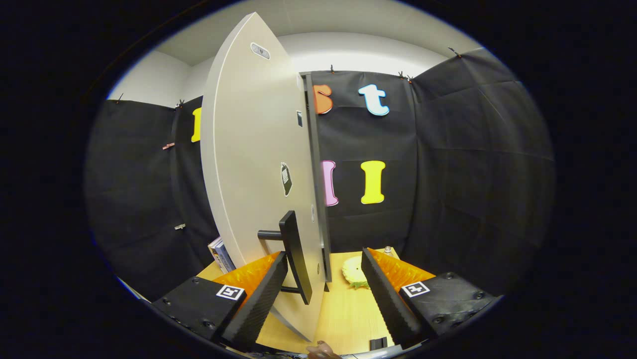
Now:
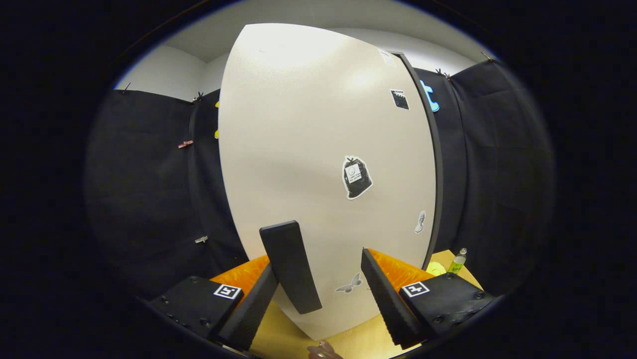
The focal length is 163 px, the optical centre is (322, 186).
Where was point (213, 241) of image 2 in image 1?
[189, 228]
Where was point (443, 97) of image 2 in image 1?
[398, 101]
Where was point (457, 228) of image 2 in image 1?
[408, 228]
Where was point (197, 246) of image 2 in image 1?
[176, 232]
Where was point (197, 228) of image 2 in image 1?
[177, 217]
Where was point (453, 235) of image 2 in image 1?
[405, 234]
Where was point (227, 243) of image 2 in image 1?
[201, 230]
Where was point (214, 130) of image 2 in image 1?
[191, 134]
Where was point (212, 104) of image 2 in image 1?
[190, 111]
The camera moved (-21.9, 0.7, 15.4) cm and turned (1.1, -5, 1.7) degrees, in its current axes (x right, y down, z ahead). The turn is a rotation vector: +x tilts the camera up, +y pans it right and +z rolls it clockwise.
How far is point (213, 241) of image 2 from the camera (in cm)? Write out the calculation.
Same point in image 1: (189, 228)
Lens distortion: too large to triangulate
Depth ~ 79.7 cm
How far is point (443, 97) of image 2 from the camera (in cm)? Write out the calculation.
Same point in image 1: (398, 101)
Lens distortion: too large to triangulate
Depth ~ 64.3 cm
